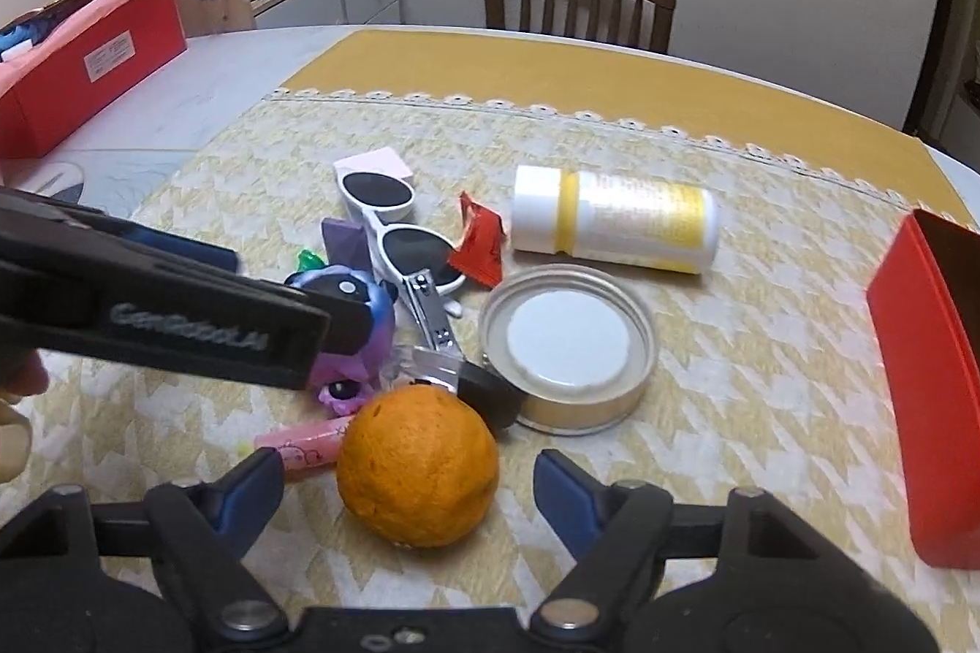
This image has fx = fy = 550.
To put the smooth pink tube at the image centre by sliding the object itself, should it move right or left?
A) left
B) right
Answer: B
Which half of the photo could you skip when looking for the smooth pink tube, right or left?
A) right
B) left
Answer: A
